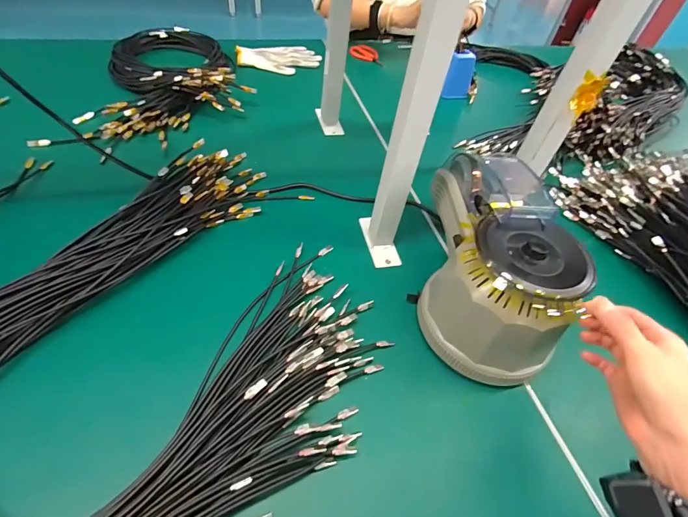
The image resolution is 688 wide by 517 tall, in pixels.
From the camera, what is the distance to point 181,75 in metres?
0.729

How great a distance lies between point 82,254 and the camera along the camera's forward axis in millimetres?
449

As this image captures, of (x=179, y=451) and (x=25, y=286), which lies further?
(x=25, y=286)

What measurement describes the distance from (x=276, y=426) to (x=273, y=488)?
0.171ft

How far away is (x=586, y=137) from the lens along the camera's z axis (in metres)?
0.812

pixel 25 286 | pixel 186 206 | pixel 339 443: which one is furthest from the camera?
pixel 186 206

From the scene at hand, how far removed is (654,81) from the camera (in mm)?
1021

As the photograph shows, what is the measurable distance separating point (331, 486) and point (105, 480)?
0.853 ft

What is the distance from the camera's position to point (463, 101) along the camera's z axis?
911mm

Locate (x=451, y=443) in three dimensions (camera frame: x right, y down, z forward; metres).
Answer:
(0.115, 0.198, 0.398)

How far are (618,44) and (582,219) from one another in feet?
1.096

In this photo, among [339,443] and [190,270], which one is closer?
[339,443]

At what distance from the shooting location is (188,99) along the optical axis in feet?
2.446

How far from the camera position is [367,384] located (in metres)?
0.418

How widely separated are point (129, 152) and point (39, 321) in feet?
1.112

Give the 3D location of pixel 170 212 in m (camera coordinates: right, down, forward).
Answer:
(-0.233, -0.062, 0.502)

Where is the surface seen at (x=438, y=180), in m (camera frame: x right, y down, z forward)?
(0.137, -0.113, 0.538)

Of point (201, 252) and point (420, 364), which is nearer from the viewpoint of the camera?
point (420, 364)

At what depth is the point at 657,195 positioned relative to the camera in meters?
0.588

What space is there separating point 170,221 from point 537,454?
0.510 meters

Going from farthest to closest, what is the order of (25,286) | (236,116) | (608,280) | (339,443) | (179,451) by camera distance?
(236,116), (608,280), (25,286), (339,443), (179,451)

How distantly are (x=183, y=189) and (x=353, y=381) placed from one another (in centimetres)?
35.9

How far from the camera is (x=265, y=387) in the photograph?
367mm
